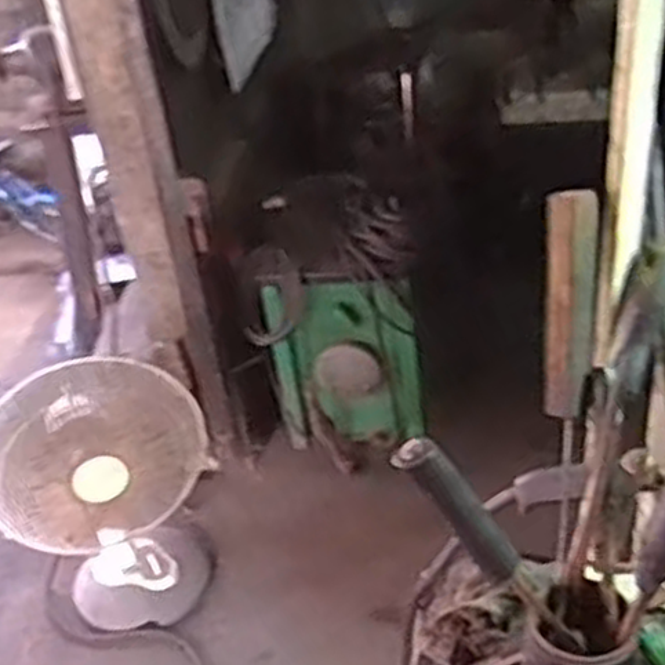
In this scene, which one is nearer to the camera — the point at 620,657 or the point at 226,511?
the point at 620,657

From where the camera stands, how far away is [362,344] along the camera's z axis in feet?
7.37

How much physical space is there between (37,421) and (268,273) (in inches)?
23.53

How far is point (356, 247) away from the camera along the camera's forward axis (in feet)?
7.08

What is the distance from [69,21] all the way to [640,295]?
58.89 inches

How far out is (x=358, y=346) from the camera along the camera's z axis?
225.6cm

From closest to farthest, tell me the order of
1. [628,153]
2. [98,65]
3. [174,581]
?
1. [628,153]
2. [98,65]
3. [174,581]

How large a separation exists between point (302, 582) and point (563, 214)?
1744 mm

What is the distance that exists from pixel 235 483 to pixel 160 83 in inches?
38.92

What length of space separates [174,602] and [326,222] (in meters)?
0.88

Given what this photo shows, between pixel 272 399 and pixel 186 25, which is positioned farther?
pixel 272 399

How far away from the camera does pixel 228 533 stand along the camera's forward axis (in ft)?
7.70

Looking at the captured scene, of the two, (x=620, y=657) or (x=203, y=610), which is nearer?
(x=620, y=657)

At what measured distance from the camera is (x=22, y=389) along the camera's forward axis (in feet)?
6.29

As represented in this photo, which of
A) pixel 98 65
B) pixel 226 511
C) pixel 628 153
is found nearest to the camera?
pixel 628 153

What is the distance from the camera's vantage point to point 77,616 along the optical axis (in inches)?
83.95

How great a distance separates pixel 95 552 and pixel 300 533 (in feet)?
1.56

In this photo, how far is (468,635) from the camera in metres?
0.88

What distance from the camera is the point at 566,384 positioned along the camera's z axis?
67.2cm

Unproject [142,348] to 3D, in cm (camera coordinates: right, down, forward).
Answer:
(-44.2, 4.0, 236.4)

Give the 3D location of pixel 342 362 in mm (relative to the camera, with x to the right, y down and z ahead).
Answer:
(24, 70, 2284)

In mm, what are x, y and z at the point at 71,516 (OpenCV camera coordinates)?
(-491, 348, 1876)

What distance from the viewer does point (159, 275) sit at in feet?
7.14
